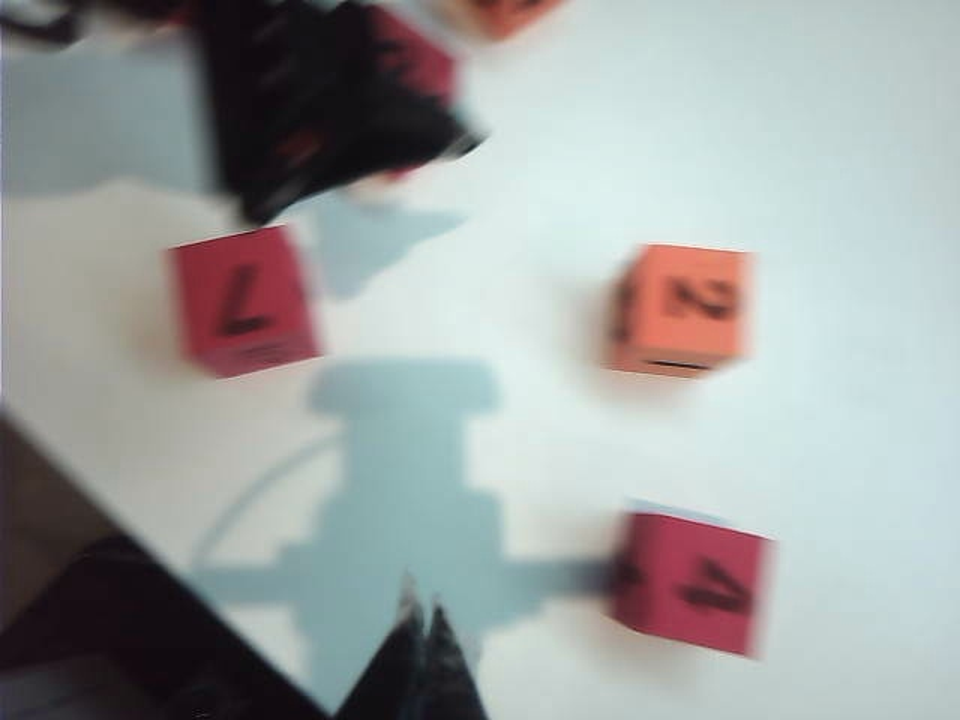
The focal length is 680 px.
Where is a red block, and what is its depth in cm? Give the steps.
Pixel: (245, 311)
Opposite edges: (227, 237), (255, 370)
Size in the image = √((255 - 227)² + (370 - 237)²) = 136 px
True size ≈ 6.4 cm
Depth = focal length × true size / size in the image = 680 × 6.4 / 136 = 32.0 cm
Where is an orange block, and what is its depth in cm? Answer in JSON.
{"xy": [681, 296], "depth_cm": 31.1}
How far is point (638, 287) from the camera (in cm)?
31.4
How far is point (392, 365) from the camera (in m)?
0.346
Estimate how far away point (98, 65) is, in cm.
36.9
